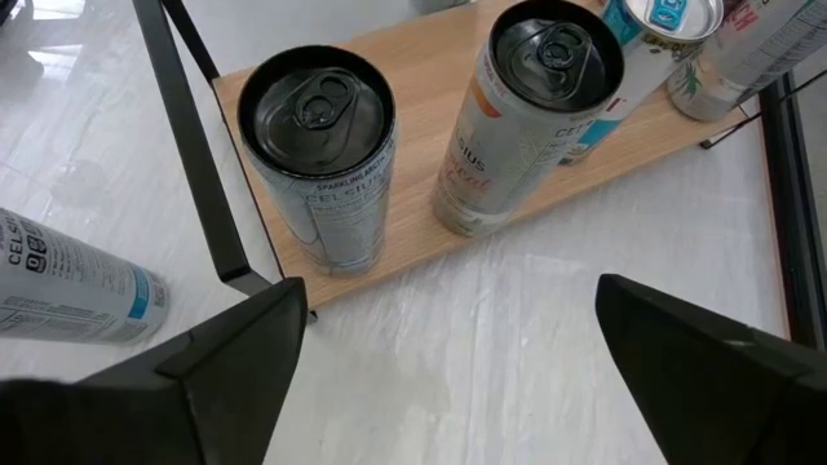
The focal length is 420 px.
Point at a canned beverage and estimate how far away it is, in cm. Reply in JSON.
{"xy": [547, 76], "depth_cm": 16.1}
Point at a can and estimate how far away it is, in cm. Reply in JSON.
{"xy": [317, 114], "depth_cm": 14.6}
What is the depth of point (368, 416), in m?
0.30
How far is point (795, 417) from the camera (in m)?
0.06
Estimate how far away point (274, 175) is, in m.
0.14
